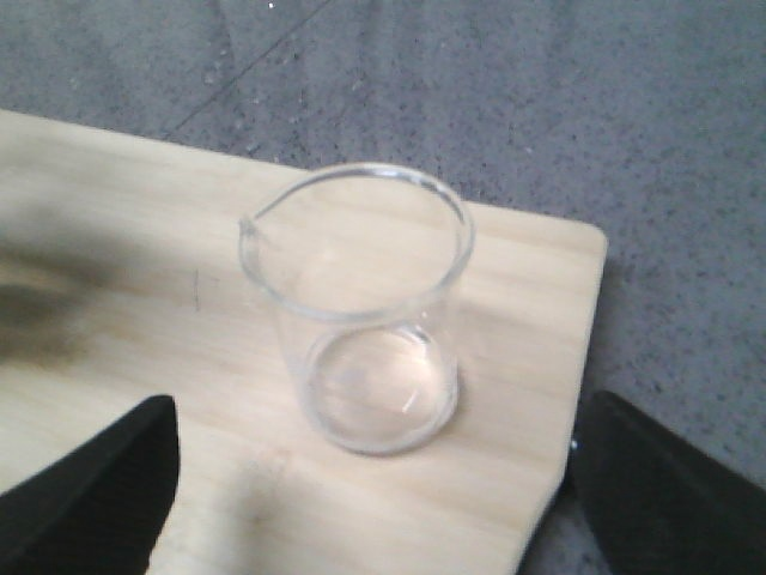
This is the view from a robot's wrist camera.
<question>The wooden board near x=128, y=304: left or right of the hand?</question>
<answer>left</answer>
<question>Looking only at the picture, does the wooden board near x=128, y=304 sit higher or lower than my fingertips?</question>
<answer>higher</answer>
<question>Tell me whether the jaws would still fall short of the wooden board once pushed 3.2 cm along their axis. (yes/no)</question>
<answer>yes</answer>
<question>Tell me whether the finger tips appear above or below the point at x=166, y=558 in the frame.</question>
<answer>above</answer>
